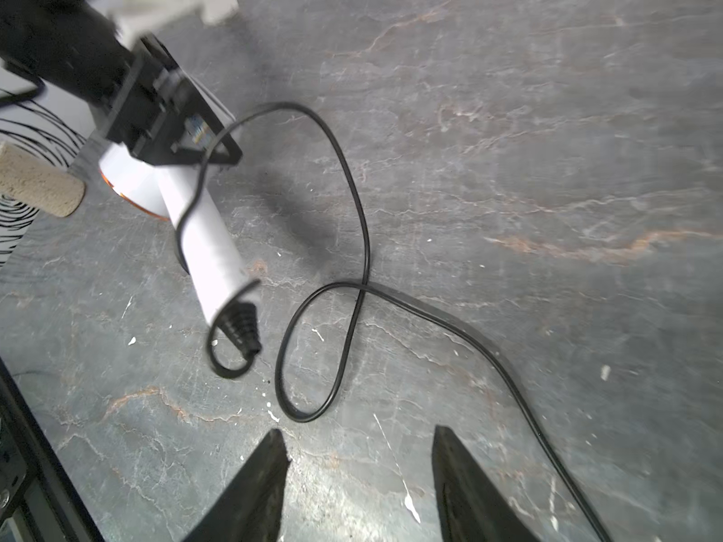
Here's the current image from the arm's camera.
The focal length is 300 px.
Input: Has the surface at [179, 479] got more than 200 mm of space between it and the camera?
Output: yes
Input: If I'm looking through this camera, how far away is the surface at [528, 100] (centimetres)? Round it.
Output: 27 cm
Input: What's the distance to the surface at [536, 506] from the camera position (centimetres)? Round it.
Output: 19 cm
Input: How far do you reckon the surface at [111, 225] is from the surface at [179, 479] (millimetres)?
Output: 336 mm
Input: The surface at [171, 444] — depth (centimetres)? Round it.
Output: 29 cm
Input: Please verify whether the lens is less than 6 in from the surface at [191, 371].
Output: no
